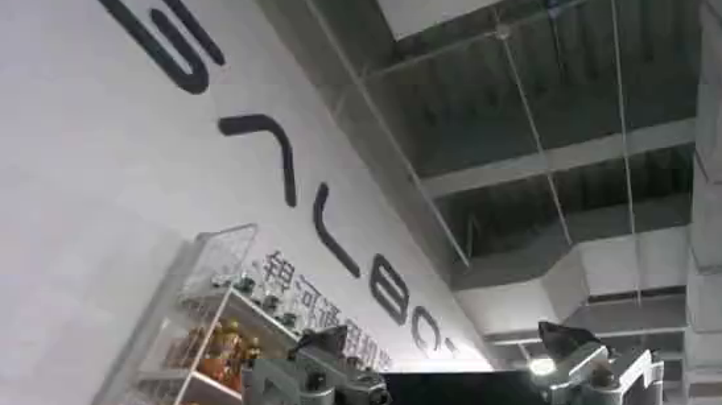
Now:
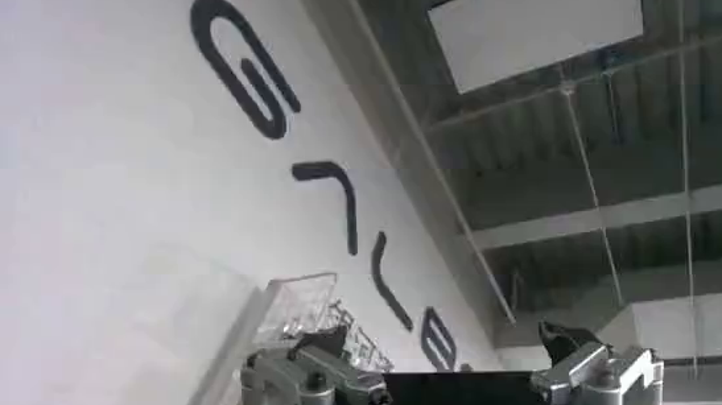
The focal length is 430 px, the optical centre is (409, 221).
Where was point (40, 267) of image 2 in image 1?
out of view
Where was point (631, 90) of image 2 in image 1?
[573, 30]
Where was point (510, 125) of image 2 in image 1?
[455, 71]
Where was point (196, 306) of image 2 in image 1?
[120, 262]
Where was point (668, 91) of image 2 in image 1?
[608, 30]
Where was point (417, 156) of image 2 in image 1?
[361, 105]
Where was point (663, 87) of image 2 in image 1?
[603, 26]
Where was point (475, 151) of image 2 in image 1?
[422, 99]
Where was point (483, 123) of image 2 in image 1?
[428, 69]
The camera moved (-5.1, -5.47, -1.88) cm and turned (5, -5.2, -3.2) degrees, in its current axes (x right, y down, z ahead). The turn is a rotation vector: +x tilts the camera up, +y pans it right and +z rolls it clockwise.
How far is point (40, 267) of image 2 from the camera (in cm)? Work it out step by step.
Match in image 1: out of view, so can't triangulate
Depth by eye ≈ 69.2 cm
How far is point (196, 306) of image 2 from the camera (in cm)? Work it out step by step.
Match in image 1: (120, 262)
Lens distortion: small
Without the rotation = (120, 262) rotated by (-5, 5.2, 3.2) degrees = (168, 282)
Shift in x = 168 - 196 = -28 px
Pixels from centre = 168 - 409 = -241 px
Depth = (focal length · move right - pixels from centre · move ahead) / shift = (430 · (-5.1) - (-241) · (-1.88)) / (-28) = (-2193 - 453.08) / (-28) = -2646.08 / (-28) = 94.5 cm
